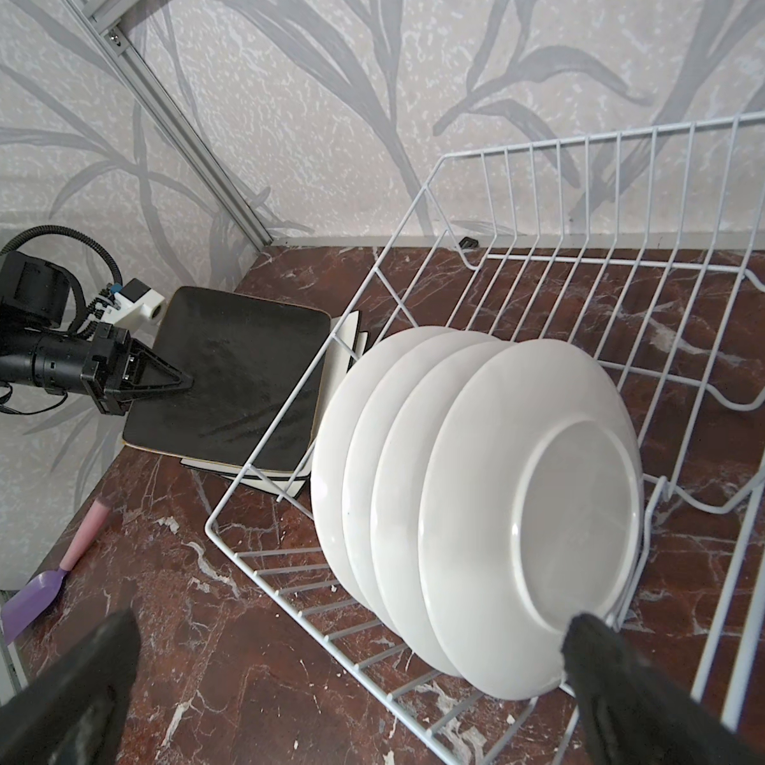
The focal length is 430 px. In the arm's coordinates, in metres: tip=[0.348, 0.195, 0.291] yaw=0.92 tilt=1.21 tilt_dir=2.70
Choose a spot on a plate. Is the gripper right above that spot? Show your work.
Plate: pixel (528, 530)
Spot straight below the gripper: (543, 721)
Offset right in the image ≈ 0.034 m (measured parallel to the ground, though from here the point appears left of the landing spot)
Offset up in the image ≈ 0.065 m
Image right, in the arm's axes = (cos(yaw), sin(yaw)) = (cos(0.92), sin(0.92)) = (0.606, 0.796)
Image up, in the arm's axes = (-sin(yaw), cos(yaw)) = (-0.796, 0.606)
Move = offset right · image right + offset up · image up = 0.034 · (0.606, 0.796) + 0.065 · (-0.796, 0.606) = (-0.031, 0.066) m
Goal = tip + move = (0.348, 0.195) + (-0.031, 0.066) = (0.317, 0.261) m
Distance to move = √((-0.031)² + 0.066²) = 0.073 m
Lined up (within 0.02 m)? 0.073 ≥ 0.02, so no
